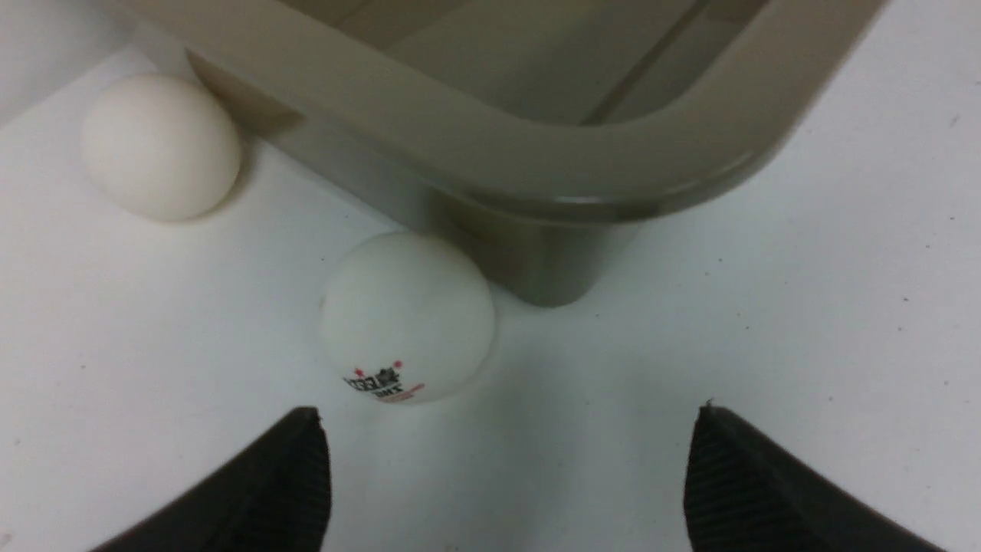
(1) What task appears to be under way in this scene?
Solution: Possibly placing white objects into a container
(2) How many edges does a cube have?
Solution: A cube has twelve edges.
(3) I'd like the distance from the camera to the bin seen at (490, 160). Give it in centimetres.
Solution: about 9.7 cm
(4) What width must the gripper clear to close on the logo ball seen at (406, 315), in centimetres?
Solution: about 4.0 cm
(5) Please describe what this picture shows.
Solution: The picture shows two rounded white objects, one bearing a small printed mark, beside a greyish-brown container on a pale surface, with two dark gripper fingers at the bottom edge.
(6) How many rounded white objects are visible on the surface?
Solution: There are two rounded white objects on the surface.
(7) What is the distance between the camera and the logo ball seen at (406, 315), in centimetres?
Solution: about 14.8 cm
